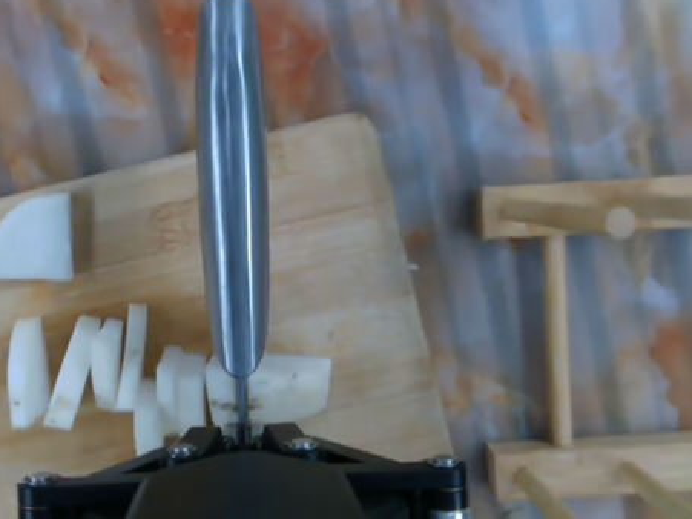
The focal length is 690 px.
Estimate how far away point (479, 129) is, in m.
0.300
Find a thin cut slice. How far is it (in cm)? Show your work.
Position in the image: (25, 352)
Edge pixels: (28, 320), (28, 426)
Size in pixels = 426 - 320 = 106 px
True size ≈ 4.5 cm
Distance = focal length * true size / size in pixels = 690 * 4.5 / 106 = 29.3 cm
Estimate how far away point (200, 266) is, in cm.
29.1
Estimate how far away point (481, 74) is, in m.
0.298
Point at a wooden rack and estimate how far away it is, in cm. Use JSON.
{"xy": [652, 466], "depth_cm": 29.4}
